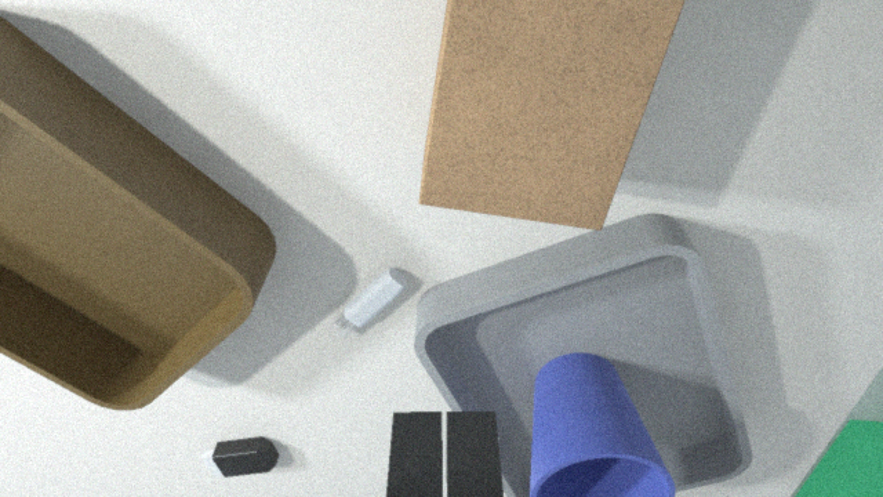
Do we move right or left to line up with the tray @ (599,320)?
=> My answer: right.
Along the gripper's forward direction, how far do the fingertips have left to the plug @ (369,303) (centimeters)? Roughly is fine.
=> 18 cm from the fingertips.
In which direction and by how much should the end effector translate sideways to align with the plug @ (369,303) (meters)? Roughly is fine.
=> It's 0.04 m to the left.
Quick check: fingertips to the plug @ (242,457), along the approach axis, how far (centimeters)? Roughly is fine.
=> Estimated 18 cm.
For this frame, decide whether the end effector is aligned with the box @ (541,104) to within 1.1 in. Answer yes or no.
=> No.
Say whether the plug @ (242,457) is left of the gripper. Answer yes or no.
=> Yes.
